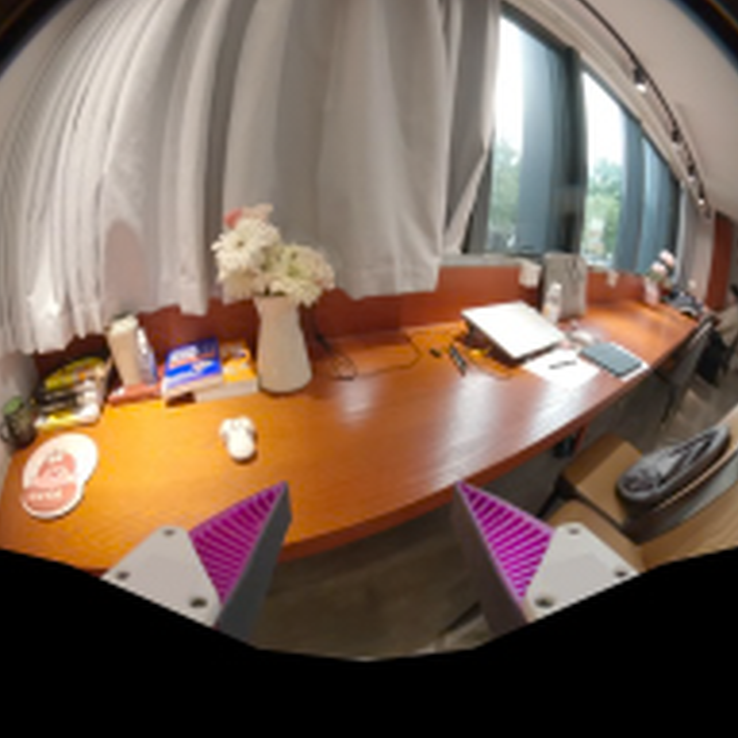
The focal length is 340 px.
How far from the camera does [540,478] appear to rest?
151.6cm

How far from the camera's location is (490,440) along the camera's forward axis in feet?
2.029

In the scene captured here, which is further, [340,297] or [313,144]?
[340,297]

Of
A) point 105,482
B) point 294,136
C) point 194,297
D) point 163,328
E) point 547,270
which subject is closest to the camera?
point 105,482

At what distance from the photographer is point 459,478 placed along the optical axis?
530 mm

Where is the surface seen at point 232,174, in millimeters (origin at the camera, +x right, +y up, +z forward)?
(-290, 409, 584)

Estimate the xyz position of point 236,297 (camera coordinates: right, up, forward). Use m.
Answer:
(-0.307, 0.163, 0.726)

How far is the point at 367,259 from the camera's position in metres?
0.768

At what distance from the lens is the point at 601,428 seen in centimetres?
182.6

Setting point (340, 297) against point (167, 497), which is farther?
point (340, 297)

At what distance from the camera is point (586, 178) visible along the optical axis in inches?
47.40

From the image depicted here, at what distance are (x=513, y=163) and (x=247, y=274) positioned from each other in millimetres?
1241

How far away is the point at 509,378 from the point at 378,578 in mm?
892

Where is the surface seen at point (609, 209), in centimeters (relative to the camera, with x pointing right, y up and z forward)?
(155.3, 100.4, 154.7)

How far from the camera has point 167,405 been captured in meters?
0.651

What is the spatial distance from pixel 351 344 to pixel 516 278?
754mm

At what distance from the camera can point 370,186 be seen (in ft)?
2.263

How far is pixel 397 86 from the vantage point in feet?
2.086

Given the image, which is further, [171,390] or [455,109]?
[455,109]

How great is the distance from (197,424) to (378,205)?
62.6cm

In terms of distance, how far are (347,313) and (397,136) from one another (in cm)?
52.2

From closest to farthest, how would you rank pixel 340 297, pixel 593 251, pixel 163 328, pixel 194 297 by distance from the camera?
pixel 194 297
pixel 163 328
pixel 340 297
pixel 593 251

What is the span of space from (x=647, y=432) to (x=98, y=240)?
296.6cm
